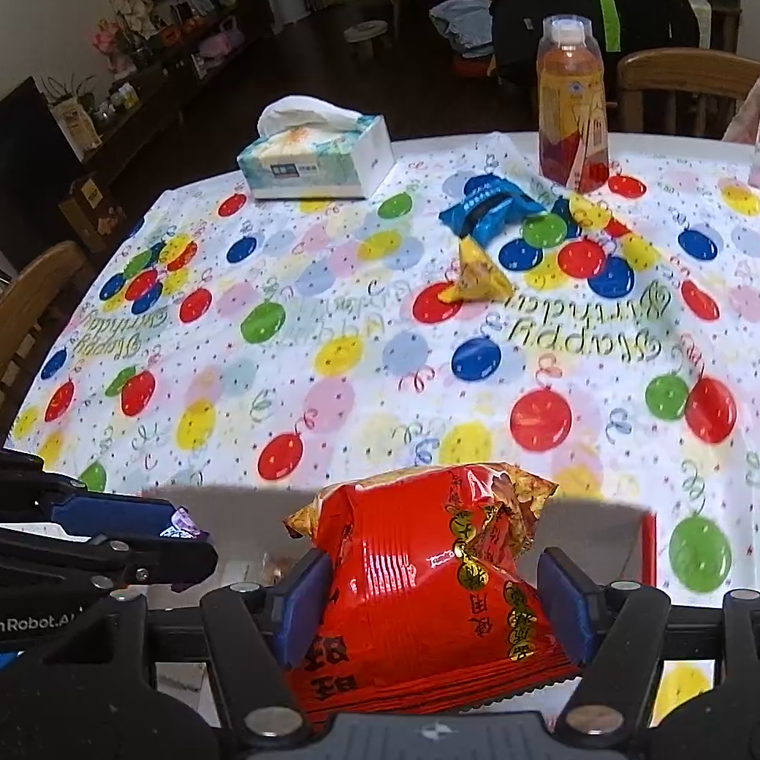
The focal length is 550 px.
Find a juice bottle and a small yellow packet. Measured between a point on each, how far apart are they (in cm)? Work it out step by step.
Juice bottle: pixel (572, 101), depth ≈ 42.1 cm
Small yellow packet: pixel (479, 283), depth ≈ 43.2 cm
Difference in the image plane ≈ 20.0 cm
Depth difference = 43.2 - 42.1 = 1.1 cm
Total distance = √(difference in the image plane² + depth difference²) = √(20.0² + 1.1²) = 20.0 cm
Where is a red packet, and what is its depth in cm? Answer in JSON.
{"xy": [430, 620], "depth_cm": 11.8}
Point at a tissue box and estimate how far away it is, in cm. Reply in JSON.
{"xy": [308, 161], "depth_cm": 52.9}
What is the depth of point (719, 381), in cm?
35.1
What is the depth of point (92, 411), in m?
0.472
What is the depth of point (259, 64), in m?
2.962
